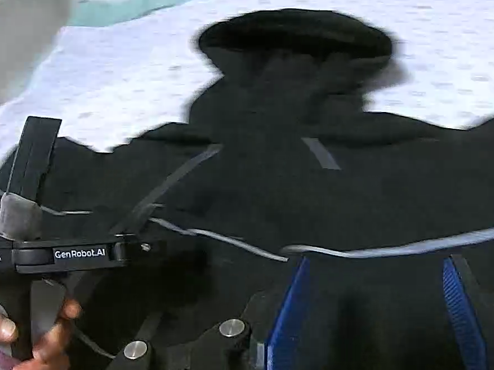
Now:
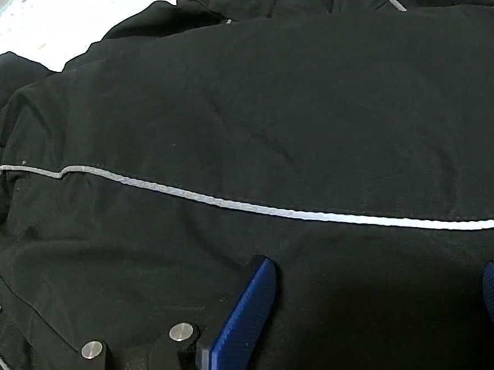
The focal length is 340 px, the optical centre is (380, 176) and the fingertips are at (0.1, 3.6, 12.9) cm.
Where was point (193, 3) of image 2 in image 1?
[190, 130]
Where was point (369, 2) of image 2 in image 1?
[303, 144]
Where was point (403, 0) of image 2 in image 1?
[326, 143]
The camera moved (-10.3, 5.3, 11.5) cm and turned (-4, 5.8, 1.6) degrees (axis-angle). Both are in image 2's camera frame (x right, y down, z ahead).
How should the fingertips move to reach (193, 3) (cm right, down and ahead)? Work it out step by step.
Same point in image 1: (190, 130)
Lens distortion: too large to triangulate
Estimated depth ≈ 20.4 cm
Right of the camera ≈ -14.1 cm
Down from the camera ≈ -13.1 cm
Offset = (right, down, depth) − fingertips = (-14.1, -13.1, 20.4) − (0.1, 3.6, 12.9) = (-14.2, -16.7, 7.5) cm
Between the fingers? no
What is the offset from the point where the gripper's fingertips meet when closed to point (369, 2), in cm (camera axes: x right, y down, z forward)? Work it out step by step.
Same point in image 1: (303, 144)
Lens distortion: too large to triangulate
Estimated depth ≈ 19.2 cm
Right of the camera ≈ -0.7 cm
Down from the camera ≈ -10.8 cm
Offset = (right, down, depth) − fingertips = (-0.7, -10.8, 19.2) − (0.1, 3.6, 12.9) = (-0.8, -14.4, 6.3) cm
Between the fingers? no
